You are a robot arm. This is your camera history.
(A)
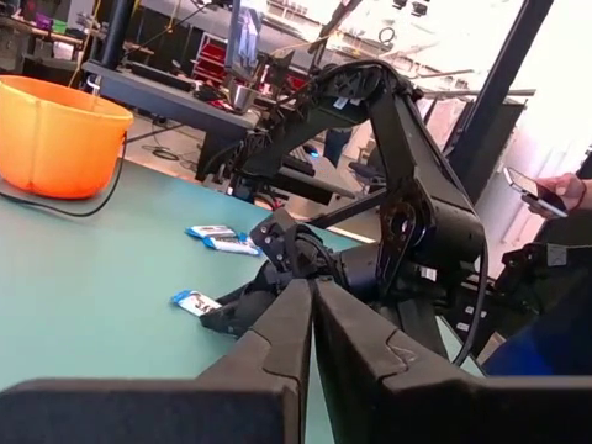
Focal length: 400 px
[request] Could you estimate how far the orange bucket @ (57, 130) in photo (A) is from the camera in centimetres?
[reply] 49.1
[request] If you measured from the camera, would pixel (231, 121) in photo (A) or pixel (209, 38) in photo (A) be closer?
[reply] pixel (231, 121) in photo (A)
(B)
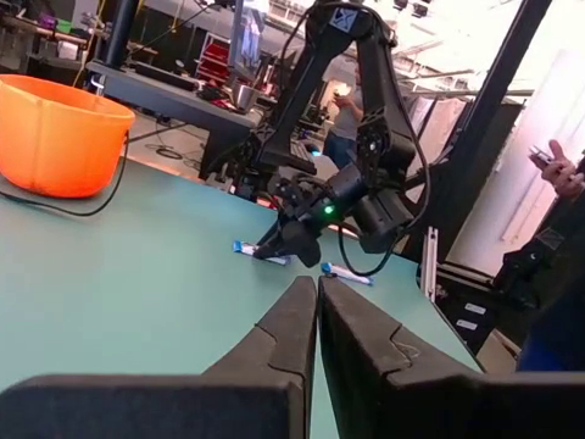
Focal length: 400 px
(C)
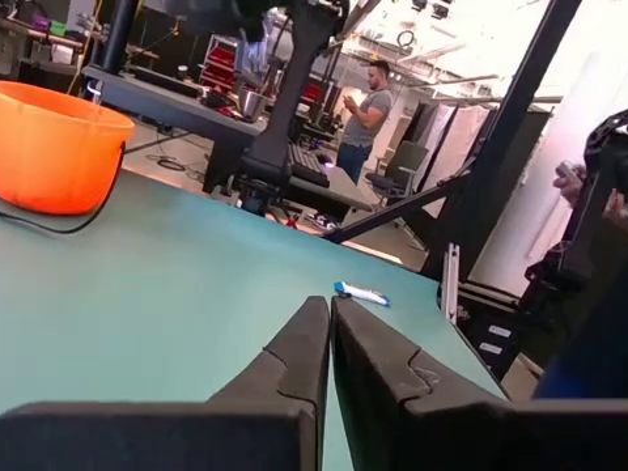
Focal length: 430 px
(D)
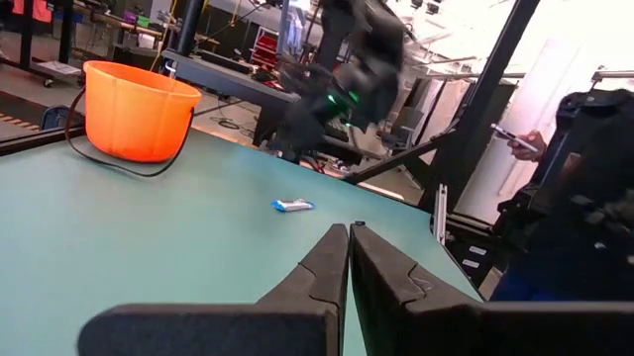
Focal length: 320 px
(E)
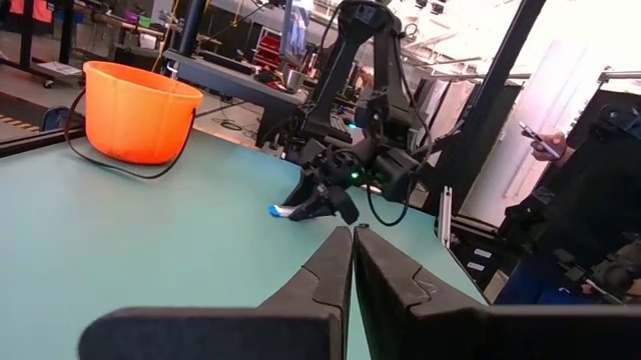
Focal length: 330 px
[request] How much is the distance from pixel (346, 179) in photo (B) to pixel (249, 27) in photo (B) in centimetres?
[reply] 109.2
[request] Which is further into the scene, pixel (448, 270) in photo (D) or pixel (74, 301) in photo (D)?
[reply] pixel (448, 270) in photo (D)
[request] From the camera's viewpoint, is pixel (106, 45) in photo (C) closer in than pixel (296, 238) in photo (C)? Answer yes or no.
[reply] no
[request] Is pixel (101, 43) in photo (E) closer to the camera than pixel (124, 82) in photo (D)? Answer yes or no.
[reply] no
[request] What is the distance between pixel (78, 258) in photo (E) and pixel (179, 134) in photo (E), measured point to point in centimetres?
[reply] 30.5
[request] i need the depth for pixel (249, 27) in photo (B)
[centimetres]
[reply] 141.1
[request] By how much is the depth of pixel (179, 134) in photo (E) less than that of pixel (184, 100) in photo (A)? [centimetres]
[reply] 49.4
